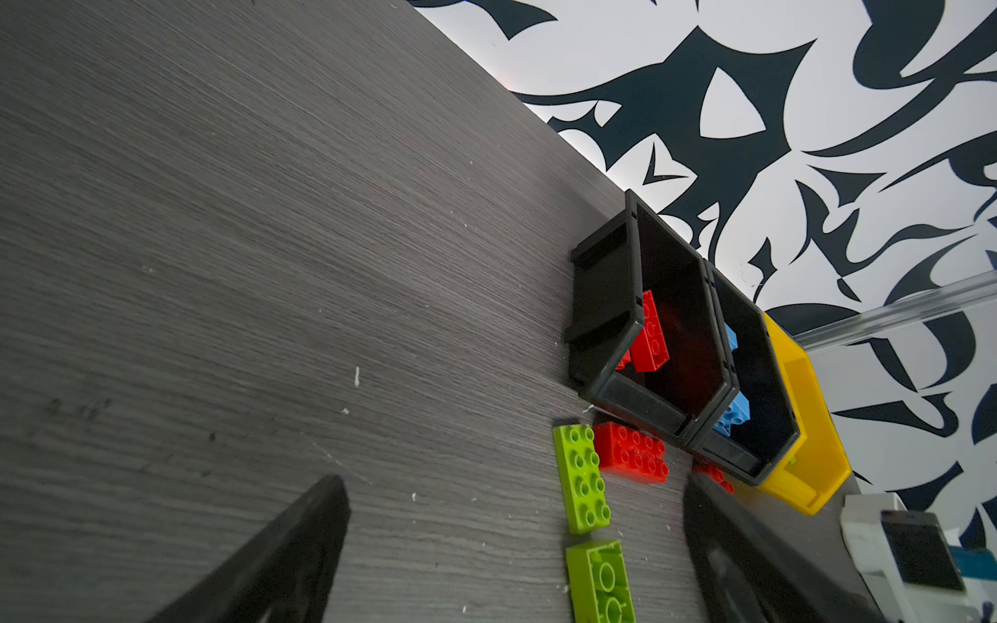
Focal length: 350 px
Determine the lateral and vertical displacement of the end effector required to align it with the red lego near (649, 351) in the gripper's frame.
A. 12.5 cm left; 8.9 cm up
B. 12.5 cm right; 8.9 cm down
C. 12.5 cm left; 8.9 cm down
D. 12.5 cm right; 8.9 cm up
B.
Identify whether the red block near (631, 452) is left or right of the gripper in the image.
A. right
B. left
A.
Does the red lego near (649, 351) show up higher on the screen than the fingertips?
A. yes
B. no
A.
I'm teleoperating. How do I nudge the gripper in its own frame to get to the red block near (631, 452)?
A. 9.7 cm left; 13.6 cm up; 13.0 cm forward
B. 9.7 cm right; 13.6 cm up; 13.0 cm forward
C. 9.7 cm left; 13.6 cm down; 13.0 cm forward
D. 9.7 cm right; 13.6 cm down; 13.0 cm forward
D.
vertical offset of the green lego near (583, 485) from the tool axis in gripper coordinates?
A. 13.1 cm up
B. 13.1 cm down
B.
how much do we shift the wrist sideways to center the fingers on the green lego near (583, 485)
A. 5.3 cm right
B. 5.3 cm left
A.
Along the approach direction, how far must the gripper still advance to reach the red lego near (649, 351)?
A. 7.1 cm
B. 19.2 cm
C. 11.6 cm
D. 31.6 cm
B.
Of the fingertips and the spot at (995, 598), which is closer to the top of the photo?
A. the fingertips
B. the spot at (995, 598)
A.
